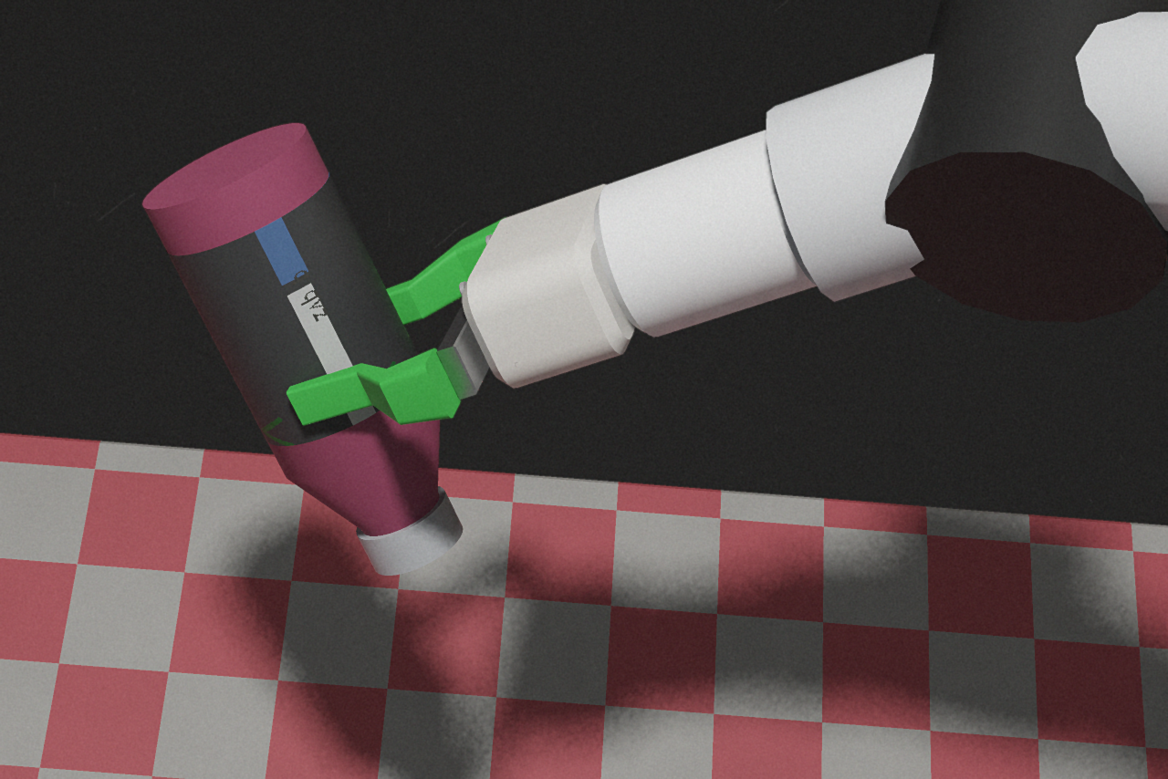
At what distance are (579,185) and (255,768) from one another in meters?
1.25

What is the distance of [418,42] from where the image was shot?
2177 millimetres

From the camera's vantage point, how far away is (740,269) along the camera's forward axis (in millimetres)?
617

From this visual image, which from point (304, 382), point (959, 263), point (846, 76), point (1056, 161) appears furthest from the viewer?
point (846, 76)

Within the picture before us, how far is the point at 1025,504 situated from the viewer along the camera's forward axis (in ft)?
6.47

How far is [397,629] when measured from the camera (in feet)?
3.08

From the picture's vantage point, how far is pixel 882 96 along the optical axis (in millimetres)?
599

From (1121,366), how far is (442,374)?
1.52 metres

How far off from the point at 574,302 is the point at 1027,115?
0.438 feet

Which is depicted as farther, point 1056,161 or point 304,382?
point 304,382

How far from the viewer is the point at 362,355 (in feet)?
2.15

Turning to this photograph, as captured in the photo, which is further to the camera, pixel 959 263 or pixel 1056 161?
pixel 959 263

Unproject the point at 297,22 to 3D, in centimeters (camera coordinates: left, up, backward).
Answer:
(27.3, 35.0, -218.0)

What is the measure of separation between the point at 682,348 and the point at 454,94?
0.34 metres

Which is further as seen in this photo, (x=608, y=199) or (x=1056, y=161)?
(x=608, y=199)

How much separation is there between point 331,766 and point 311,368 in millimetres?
301

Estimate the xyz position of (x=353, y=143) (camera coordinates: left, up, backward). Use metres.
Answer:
(0.213, 0.227, -2.115)

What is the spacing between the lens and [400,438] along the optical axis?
26.21 inches

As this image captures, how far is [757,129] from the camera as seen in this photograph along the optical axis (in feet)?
7.05

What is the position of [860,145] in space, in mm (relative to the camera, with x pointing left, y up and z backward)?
(-72, 64, -596)

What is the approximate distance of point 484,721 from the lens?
3.022 feet

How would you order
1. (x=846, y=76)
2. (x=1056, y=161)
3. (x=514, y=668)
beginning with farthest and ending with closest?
(x=846, y=76) > (x=514, y=668) > (x=1056, y=161)

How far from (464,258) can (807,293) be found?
138.5 cm
